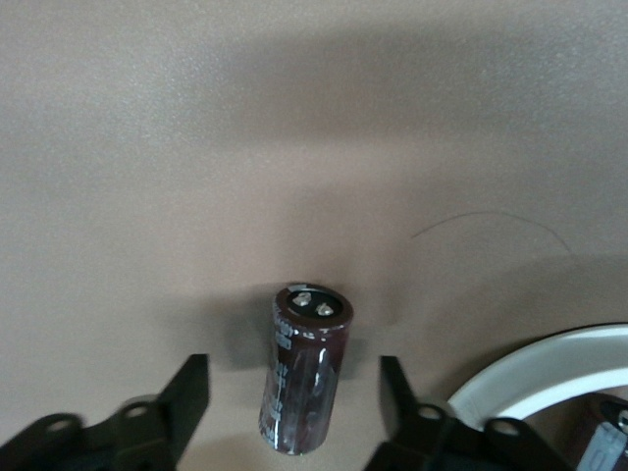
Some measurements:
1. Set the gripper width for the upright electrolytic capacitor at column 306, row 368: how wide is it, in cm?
2.6 centimeters
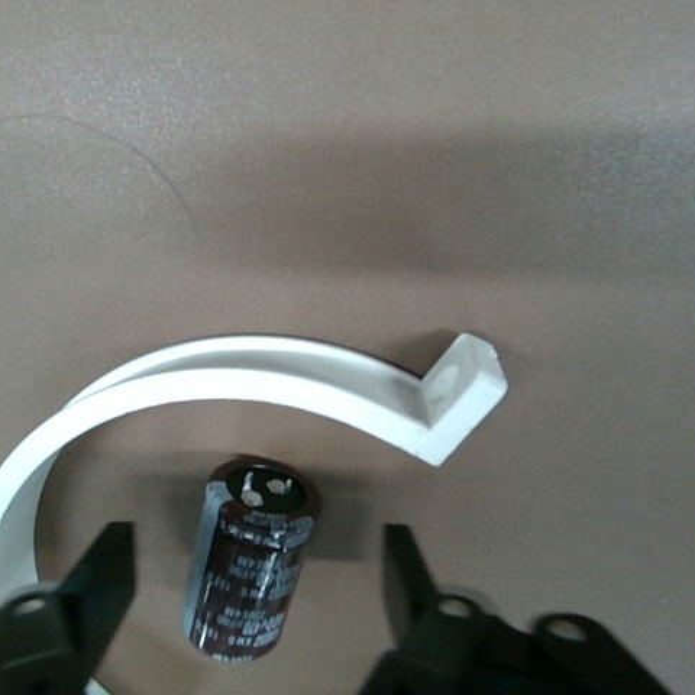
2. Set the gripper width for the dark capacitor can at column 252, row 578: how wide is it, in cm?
2.7 centimeters
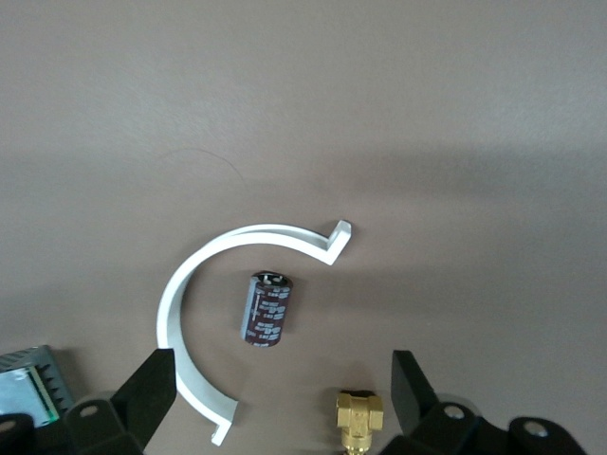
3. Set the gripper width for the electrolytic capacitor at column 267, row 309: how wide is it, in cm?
2.8 centimeters
